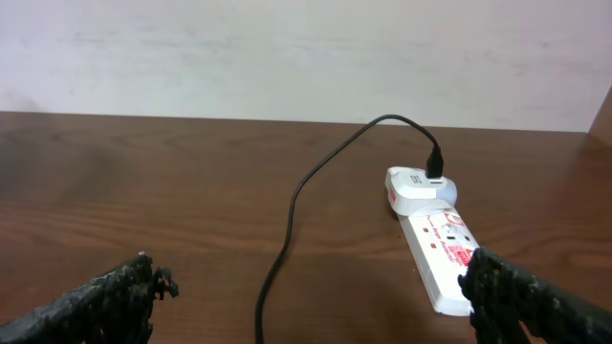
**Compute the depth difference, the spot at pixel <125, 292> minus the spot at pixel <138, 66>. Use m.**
-0.49 meters.

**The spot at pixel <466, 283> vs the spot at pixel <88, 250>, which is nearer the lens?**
The spot at pixel <466, 283>.

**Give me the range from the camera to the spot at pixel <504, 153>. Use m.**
0.53 meters.

